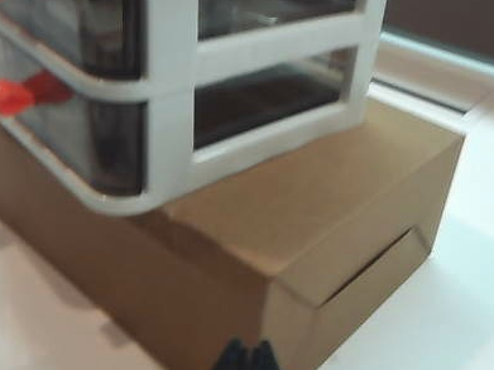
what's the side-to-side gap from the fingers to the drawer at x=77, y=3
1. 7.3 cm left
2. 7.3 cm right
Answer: 1
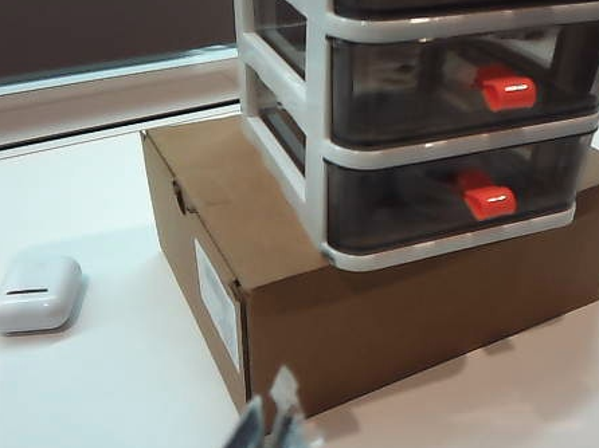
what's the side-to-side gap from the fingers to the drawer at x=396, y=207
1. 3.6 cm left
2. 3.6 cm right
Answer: 2
